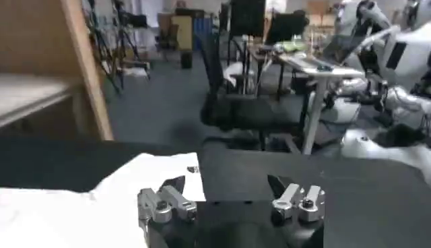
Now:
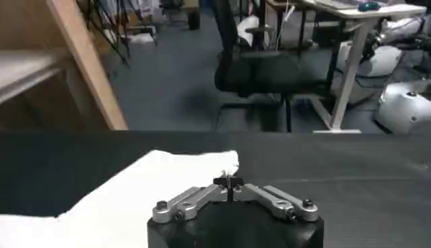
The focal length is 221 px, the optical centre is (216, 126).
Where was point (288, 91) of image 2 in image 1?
[265, 129]
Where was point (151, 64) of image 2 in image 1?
[143, 96]
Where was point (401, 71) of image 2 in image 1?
[364, 120]
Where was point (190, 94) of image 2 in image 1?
[177, 126]
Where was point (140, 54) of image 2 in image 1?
[133, 85]
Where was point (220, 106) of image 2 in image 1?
[204, 138]
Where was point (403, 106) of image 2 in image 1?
[358, 148]
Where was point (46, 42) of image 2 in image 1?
[58, 70]
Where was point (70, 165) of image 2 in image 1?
[96, 158]
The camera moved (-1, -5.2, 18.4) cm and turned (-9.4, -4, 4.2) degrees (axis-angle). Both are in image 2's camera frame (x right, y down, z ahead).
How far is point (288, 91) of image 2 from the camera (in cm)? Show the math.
Same point in image 1: (265, 129)
Lens distortion: small
Without the rotation = (265, 129) rotated by (9.4, 4, -4.2) degrees = (281, 88)
Shift in x = 281 - 288 = -7 px, too small to triangulate
Estimated depth ≈ 136.1 cm
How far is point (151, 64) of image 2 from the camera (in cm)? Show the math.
Same point in image 1: (143, 96)
Lens distortion: small
Without the rotation = (143, 96) rotated by (9.4, 4, -4.2) degrees = (154, 64)
Shift in x = 154 - 151 = 3 px, too small to triangulate
Estimated depth ≈ 319.5 cm
